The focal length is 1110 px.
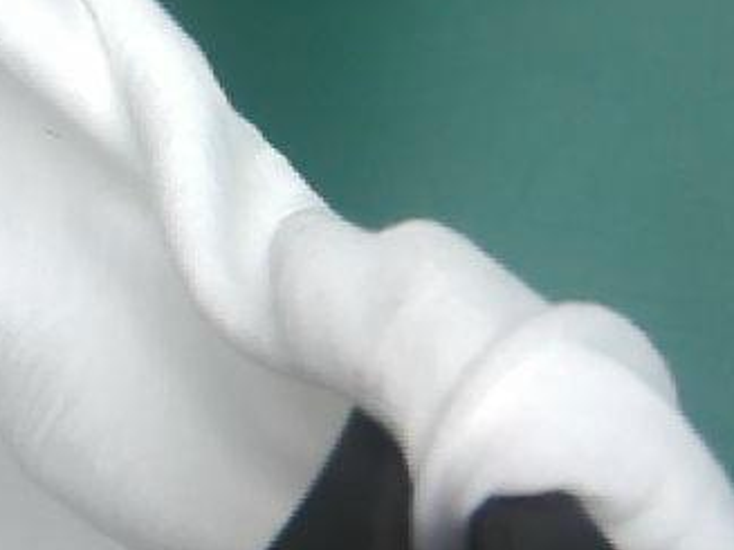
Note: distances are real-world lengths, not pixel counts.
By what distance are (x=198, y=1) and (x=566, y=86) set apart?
5.49 inches

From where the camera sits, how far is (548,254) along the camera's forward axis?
37.2cm

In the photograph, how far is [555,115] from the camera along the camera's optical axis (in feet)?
1.25

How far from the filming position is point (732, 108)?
0.38 metres

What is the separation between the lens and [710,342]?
36.0cm

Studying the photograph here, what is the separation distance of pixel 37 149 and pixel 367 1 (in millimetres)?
254

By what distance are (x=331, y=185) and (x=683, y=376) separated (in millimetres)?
134

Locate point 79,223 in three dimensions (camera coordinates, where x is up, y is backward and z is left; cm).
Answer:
(0.8, -16.5, 4.2)

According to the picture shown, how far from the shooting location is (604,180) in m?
0.37

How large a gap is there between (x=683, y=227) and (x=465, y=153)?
0.08 m

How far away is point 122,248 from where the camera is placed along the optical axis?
0.537 ft

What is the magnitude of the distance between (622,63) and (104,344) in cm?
26.5

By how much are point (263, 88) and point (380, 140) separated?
0.05 meters

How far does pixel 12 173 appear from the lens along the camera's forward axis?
0.17 meters

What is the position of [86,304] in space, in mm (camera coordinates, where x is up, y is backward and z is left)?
(-4, -166, 41)

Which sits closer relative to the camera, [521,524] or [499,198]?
[521,524]

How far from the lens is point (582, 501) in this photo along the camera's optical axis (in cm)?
10.0

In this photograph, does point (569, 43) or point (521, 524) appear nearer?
point (521, 524)

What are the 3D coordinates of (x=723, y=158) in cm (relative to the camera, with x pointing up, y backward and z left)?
(4.0, -37.2, -12.2)

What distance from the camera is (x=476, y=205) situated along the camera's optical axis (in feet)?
1.24
